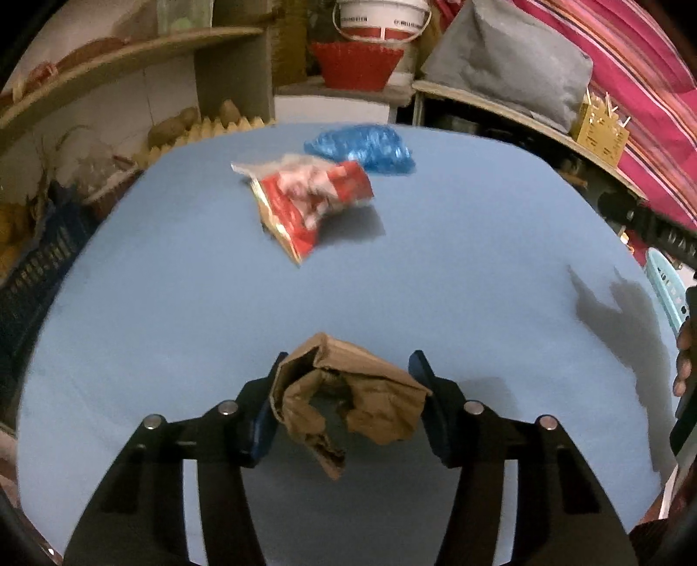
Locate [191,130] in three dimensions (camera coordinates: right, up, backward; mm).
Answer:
(-423, 415, -535)

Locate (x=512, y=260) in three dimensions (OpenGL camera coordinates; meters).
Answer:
(0.137, 0.021, -0.196)

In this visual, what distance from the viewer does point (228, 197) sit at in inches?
9.27

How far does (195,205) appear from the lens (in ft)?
0.75

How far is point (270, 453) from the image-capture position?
0.10 meters

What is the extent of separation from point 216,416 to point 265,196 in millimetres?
158

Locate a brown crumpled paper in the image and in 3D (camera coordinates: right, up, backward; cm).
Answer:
(349, 392), at (0.0, -3.9, -9.3)

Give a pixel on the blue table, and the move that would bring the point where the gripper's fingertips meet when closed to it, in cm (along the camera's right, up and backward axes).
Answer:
(479,261), offset (10.2, 5.3, -6.1)

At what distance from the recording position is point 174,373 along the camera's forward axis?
124 millimetres

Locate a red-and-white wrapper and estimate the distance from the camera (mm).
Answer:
(309,196), 166 mm

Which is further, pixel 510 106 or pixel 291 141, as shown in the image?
pixel 510 106

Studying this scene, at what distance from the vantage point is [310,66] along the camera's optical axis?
26.64 inches

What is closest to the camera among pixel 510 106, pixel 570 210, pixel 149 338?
pixel 149 338

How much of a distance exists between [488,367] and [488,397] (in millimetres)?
19

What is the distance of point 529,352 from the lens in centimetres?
14.2

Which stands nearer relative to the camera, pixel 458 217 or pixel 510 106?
pixel 458 217

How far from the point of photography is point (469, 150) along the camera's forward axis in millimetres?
347

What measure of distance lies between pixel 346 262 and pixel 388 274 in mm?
30

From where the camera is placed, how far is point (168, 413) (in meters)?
0.11

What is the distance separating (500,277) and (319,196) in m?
0.14
